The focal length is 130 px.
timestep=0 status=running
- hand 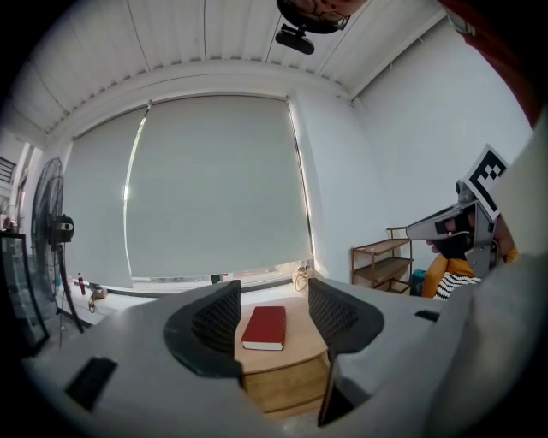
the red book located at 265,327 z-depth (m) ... 0.490
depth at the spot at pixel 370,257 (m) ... 1.123
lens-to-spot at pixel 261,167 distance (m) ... 1.172
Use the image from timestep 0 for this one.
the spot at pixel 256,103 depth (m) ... 1.247
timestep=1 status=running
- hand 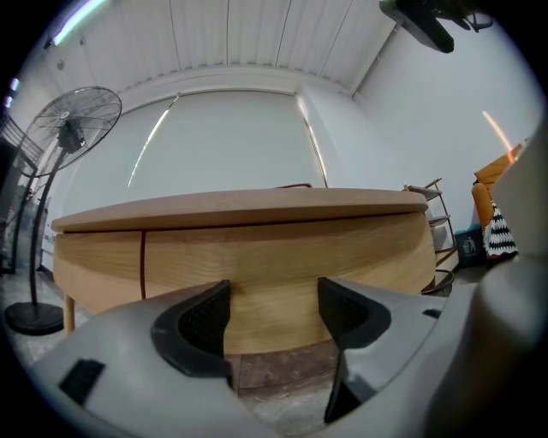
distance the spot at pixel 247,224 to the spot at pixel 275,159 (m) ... 1.080
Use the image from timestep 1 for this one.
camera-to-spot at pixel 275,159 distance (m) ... 1.050
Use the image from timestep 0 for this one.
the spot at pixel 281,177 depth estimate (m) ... 1.213
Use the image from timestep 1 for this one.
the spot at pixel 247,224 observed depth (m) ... 0.093
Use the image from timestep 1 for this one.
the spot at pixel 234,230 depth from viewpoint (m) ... 0.092
